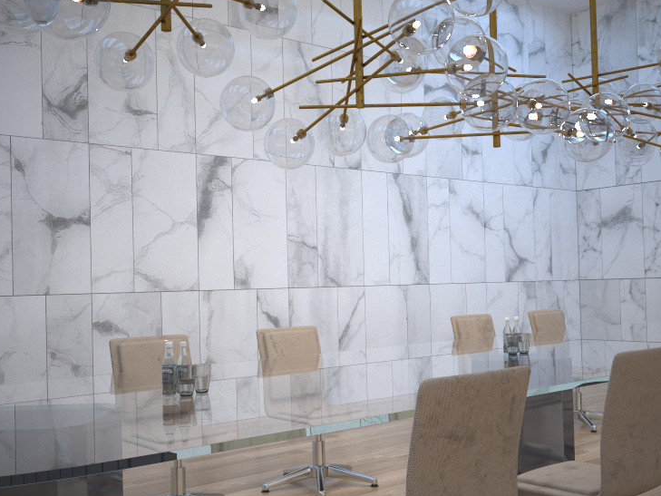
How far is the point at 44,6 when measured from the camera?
2.68m

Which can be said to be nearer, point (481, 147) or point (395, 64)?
point (395, 64)

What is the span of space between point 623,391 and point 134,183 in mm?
5083

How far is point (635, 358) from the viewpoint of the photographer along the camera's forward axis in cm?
291

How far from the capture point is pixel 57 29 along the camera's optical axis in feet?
8.97

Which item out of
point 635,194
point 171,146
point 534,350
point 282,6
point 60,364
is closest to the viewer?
point 282,6

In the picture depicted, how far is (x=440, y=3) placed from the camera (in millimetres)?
3321

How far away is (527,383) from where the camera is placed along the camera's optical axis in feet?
8.31

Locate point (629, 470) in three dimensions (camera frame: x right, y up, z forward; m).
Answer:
(1.13, -0.84, 2.96)

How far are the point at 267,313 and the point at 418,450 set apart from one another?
5619 millimetres

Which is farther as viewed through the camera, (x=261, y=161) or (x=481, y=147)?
(x=481, y=147)

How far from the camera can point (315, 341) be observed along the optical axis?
17.9ft

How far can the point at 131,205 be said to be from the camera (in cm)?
700

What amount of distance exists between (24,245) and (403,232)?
4.15m

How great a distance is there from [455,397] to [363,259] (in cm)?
633

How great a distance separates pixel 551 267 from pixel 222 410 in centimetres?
858

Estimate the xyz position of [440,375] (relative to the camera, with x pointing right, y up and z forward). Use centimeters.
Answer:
(51, -59, 367)

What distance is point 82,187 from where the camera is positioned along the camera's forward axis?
22.1ft

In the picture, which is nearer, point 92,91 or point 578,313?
point 92,91

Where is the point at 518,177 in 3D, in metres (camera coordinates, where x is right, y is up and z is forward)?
(2.44, 0.92, 10.37)

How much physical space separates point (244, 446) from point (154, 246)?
16.5 ft

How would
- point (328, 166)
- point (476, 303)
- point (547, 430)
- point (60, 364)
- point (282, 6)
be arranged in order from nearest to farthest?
point (282, 6)
point (547, 430)
point (60, 364)
point (328, 166)
point (476, 303)

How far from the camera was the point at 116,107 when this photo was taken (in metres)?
6.97
